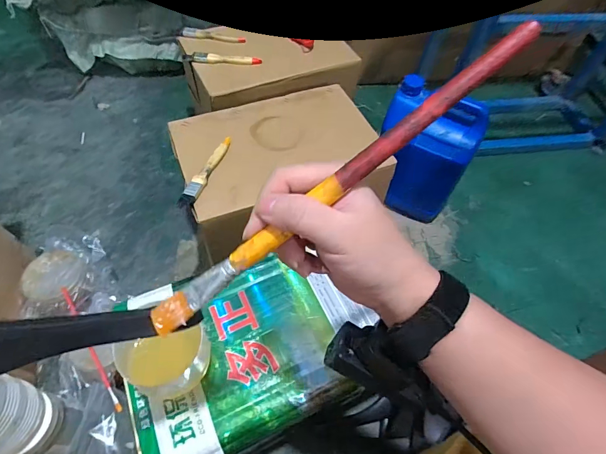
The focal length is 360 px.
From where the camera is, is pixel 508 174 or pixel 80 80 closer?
pixel 508 174

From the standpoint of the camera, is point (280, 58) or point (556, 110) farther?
point (556, 110)

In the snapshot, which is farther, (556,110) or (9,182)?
(556,110)

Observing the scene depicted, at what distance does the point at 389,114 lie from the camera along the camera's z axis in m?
0.71

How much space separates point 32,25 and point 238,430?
57.04 inches

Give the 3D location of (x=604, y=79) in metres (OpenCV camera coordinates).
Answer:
(0.844, -0.415, 1.009)

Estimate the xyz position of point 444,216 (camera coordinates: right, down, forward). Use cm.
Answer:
(34.7, -2.7, 88.1)

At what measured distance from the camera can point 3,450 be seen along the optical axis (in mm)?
436

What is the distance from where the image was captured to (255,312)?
480mm

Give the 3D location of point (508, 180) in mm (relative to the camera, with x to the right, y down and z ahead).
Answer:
(511, -116, 895)

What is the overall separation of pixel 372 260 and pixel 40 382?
734mm

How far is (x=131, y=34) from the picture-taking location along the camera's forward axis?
3.474ft

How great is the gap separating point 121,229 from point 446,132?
2.386 ft

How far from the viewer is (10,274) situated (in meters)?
0.64

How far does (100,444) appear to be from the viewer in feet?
1.80

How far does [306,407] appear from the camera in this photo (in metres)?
0.44

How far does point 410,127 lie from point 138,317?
0.21 meters

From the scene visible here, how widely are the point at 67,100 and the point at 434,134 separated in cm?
105.2

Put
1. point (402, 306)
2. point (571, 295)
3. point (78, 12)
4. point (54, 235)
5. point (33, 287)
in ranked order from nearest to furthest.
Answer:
point (402, 306) → point (33, 287) → point (54, 235) → point (571, 295) → point (78, 12)

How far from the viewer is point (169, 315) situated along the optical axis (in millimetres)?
239

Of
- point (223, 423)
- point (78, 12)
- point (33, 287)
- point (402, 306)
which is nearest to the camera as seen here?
point (402, 306)

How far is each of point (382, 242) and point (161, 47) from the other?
111.8cm

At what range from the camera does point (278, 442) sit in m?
0.60
